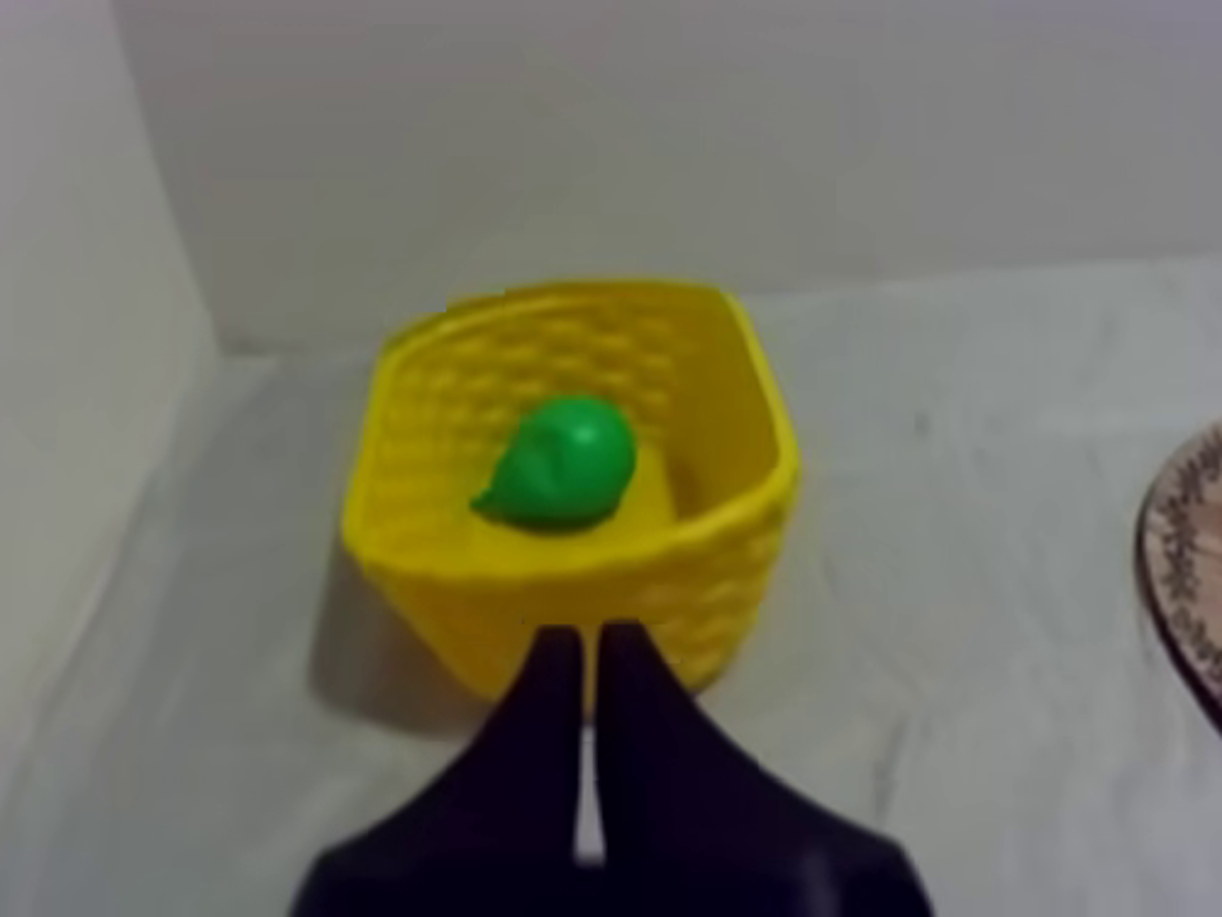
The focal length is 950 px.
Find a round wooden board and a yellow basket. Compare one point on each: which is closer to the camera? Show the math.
Round wooden board: at (1215, 535), depth ~ 42.5 cm
Yellow basket: at (645, 345), depth ~ 53.8 cm
Comparison: 42.5 < 53.8
Closer: round wooden board
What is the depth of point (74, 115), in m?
0.535
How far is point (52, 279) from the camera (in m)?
0.515
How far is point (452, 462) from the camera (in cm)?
54.0
